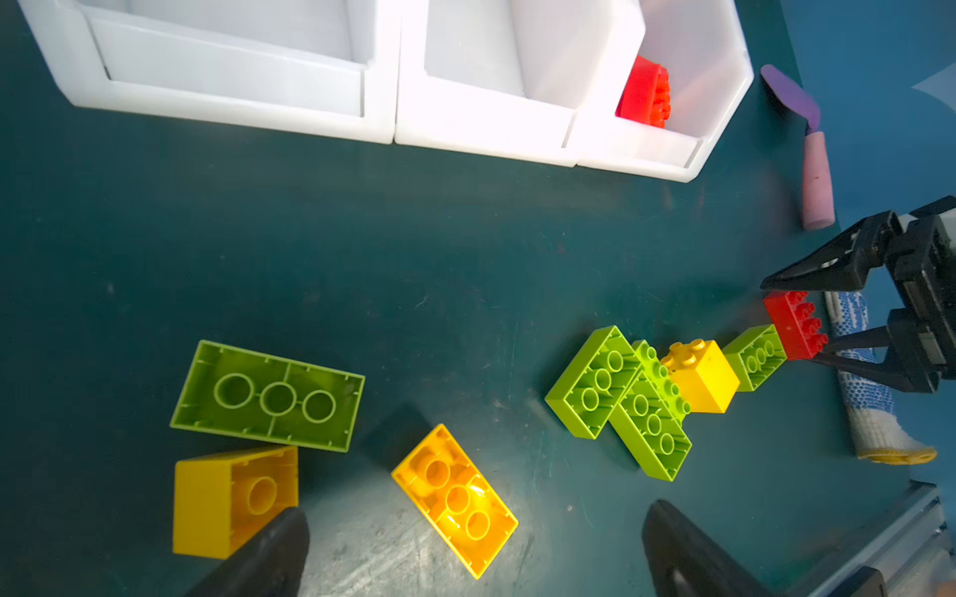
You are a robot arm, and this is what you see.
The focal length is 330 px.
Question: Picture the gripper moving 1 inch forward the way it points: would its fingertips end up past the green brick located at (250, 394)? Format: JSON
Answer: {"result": false}

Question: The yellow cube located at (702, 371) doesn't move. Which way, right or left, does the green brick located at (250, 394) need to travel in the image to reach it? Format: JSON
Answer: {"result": "right"}

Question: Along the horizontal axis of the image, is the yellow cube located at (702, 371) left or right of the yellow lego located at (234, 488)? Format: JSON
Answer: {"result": "right"}

